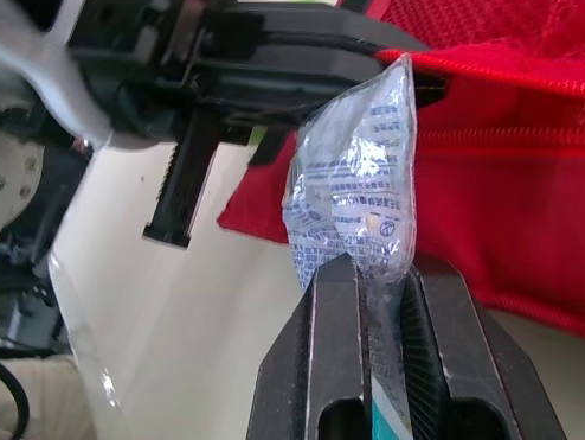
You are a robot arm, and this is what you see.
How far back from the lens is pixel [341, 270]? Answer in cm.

around 8.0cm

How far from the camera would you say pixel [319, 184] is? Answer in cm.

around 10.3cm

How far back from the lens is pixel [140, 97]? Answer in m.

around 0.154m

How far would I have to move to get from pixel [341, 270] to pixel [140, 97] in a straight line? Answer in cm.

around 10.5cm

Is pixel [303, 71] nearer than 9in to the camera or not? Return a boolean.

true

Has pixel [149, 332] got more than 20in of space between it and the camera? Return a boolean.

false

